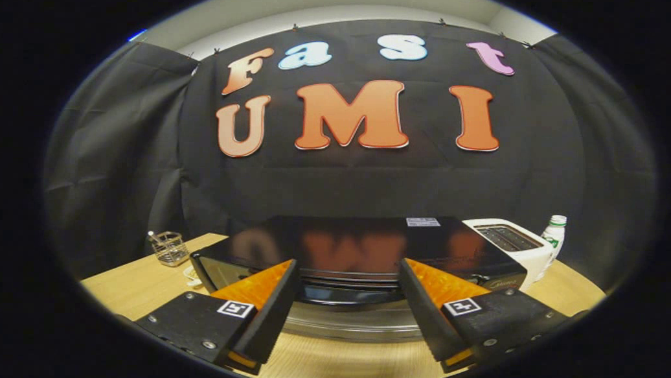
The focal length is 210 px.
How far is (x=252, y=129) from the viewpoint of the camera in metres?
0.799

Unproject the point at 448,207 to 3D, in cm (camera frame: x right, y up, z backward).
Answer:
(39.1, -7.2, -66.1)

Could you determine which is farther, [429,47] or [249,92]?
[249,92]

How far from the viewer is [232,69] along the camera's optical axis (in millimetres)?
780

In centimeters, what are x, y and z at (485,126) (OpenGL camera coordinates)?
(51.9, 25.5, -57.6)

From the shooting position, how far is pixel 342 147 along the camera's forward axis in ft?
2.364

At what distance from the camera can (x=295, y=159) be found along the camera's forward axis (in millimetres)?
773

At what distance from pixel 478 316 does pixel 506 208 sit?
31.03 inches

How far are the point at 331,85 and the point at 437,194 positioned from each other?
0.585m

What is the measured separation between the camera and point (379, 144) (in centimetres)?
68.7

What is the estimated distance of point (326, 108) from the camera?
708 millimetres

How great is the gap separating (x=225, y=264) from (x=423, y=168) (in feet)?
2.128

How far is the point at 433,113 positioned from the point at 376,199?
15.57 inches

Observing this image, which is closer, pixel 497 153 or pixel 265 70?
pixel 497 153

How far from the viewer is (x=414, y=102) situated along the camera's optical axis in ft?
2.060

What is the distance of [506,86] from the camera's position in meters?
0.515

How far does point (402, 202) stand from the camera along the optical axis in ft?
2.300

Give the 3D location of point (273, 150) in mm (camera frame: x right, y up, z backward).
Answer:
(-242, 170, -791)

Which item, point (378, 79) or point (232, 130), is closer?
point (378, 79)

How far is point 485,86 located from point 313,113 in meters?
0.662

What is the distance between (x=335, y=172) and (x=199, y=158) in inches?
28.05
